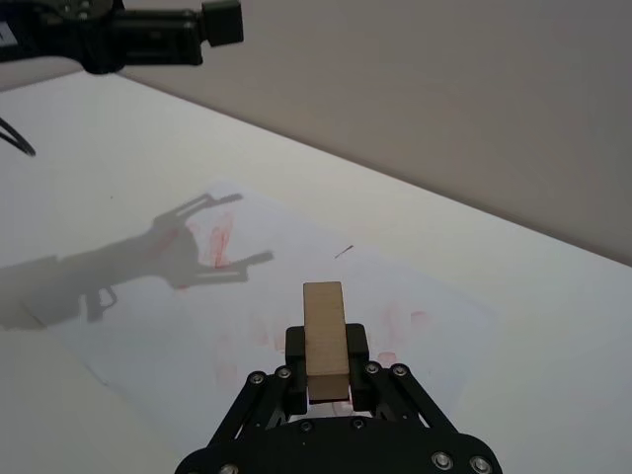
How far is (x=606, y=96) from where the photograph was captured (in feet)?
0.963

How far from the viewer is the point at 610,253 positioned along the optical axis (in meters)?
0.352

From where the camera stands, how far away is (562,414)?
0.238 metres

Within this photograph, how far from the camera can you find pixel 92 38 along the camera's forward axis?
18.3 cm

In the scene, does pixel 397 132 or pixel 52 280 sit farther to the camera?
pixel 397 132

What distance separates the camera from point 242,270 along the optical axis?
0.308 meters

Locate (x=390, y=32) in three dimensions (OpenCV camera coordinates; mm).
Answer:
(67, -191, 359)

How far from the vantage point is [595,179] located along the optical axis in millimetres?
328

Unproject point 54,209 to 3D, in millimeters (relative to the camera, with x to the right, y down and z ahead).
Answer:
(-242, -25, 353)

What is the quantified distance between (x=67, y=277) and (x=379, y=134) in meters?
0.325

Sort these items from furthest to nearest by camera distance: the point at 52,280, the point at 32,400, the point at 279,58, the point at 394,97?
the point at 279,58 → the point at 394,97 → the point at 52,280 → the point at 32,400

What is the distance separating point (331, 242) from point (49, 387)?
0.222 m

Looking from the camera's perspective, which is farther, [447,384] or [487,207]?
[487,207]

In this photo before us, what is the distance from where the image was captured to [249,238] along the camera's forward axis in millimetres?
328

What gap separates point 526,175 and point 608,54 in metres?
0.110

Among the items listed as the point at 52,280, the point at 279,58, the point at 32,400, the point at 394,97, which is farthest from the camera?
the point at 279,58

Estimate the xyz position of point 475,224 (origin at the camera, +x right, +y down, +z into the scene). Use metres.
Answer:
(0.138, -0.011, 0.339)

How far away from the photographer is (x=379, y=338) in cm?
27.0

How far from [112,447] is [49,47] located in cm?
22.3

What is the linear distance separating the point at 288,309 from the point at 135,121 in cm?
31.7

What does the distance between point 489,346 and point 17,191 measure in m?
0.438

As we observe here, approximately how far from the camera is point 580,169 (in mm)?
330
